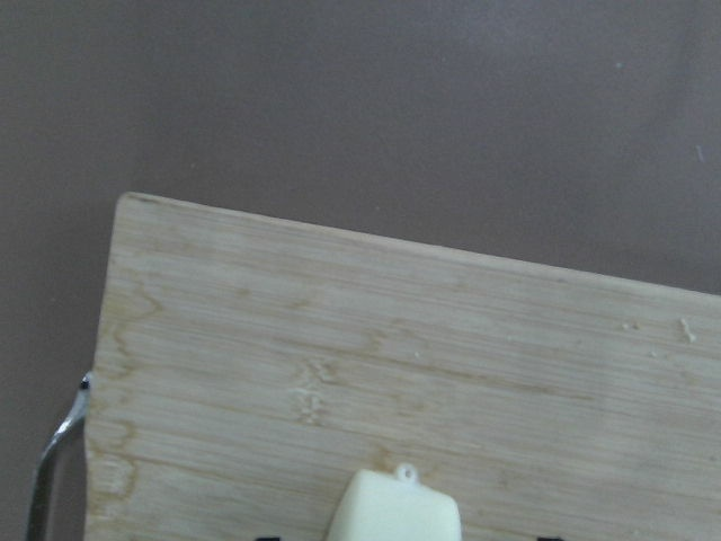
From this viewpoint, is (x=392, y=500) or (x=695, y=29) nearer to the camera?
(x=392, y=500)

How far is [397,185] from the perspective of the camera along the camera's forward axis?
180 millimetres

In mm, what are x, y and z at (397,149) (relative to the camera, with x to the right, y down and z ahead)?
(12, -41, 180)

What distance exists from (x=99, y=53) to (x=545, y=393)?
0.190 m

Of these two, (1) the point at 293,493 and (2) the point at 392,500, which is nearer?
(2) the point at 392,500

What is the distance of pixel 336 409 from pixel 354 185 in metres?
0.076

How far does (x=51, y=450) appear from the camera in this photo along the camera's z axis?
0.605ft

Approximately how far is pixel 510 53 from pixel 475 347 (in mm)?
100

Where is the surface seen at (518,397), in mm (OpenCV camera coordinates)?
(49, 41, 164)

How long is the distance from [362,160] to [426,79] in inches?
1.39

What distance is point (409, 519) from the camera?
14.3 cm

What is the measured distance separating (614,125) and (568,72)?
24mm

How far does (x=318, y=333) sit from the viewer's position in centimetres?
16.5

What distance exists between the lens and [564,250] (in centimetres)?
17.9

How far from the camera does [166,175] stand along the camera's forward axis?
184mm

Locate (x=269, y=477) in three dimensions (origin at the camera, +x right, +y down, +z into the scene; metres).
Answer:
(-0.030, 0.067, 0.167)

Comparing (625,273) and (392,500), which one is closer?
(392,500)

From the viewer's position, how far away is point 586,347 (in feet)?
0.536

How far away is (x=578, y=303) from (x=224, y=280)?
112 millimetres

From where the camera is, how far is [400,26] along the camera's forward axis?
0.178 metres

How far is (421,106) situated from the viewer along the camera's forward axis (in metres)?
0.179
